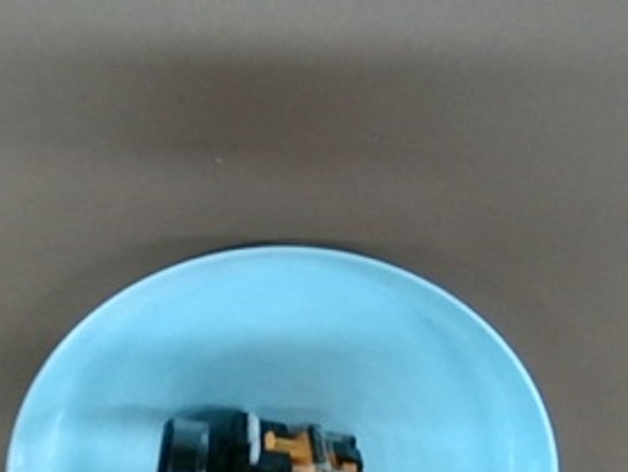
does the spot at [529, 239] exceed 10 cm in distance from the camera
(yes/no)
Yes
